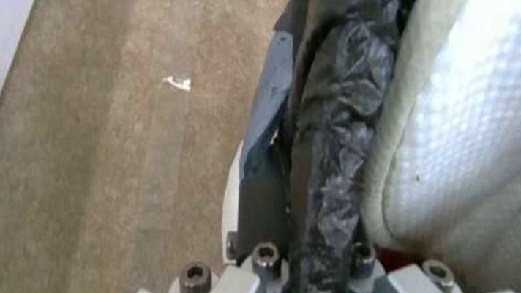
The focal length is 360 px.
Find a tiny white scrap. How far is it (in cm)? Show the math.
Location: (182, 83)
Opposite edges: (163, 81), (190, 85)
Apparent size = √((190 - 163)² + (85 - 81)²) = 27 px
True size ≈ 4.1 cm
Depth = focal length · true size / apparent size = 360 · 4.1 / 27 = 54.7 cm
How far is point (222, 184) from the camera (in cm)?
51.0
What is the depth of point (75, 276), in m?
0.44
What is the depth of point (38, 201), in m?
0.46
